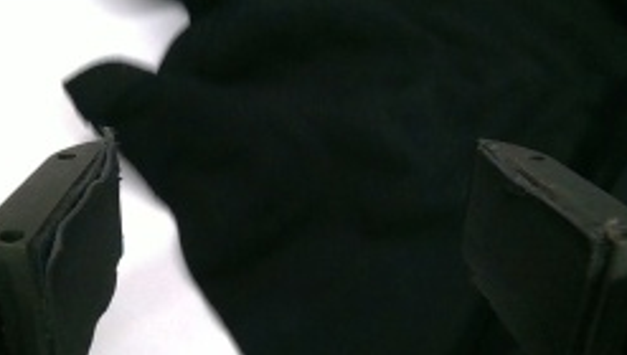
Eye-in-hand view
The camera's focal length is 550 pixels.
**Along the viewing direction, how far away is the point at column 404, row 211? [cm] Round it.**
23 centimeters.

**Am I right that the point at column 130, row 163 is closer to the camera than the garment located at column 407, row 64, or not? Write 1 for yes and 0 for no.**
1

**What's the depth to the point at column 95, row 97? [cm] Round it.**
21 centimeters.

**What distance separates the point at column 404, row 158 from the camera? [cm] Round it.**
24 centimeters.

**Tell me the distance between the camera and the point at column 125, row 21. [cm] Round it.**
23 centimeters.

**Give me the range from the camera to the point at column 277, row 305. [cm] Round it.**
21 centimeters.

